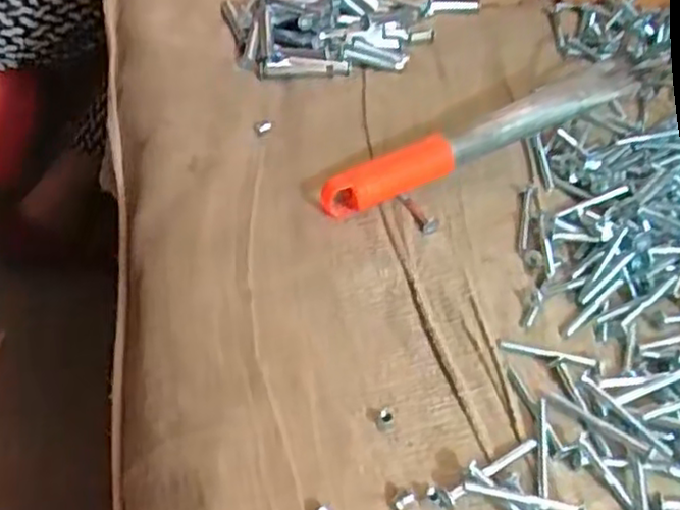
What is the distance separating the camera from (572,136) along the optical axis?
21.16 inches

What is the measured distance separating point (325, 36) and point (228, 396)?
12.52 inches

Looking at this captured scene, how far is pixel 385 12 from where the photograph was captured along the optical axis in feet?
1.948

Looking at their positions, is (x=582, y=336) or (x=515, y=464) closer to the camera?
(x=515, y=464)

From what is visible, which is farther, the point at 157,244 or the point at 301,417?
the point at 157,244

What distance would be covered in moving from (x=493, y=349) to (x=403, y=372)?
2.08 inches

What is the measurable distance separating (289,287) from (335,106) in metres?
0.166

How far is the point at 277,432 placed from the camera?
0.360 meters

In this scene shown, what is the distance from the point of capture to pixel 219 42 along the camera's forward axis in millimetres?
558

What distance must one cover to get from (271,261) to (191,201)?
0.074 metres

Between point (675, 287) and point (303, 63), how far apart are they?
12.01 inches

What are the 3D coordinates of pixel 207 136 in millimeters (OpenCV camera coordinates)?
(-86, -77, 466)

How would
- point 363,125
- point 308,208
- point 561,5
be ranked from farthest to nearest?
point 561,5 → point 363,125 → point 308,208

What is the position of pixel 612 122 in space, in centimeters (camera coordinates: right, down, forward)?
(20.9, -10.1, 55.4)

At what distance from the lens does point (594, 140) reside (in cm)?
53.6

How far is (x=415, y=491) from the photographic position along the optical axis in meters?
0.343

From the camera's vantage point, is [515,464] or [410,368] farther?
[410,368]

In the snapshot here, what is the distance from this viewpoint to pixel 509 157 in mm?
501

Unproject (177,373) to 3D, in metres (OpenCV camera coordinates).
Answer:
(-0.084, 0.062, 0.376)

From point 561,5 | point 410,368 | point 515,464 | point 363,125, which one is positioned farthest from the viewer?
point 561,5

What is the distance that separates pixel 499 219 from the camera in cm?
46.3

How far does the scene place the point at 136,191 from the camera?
47.5cm

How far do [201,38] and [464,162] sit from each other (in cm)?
23.1
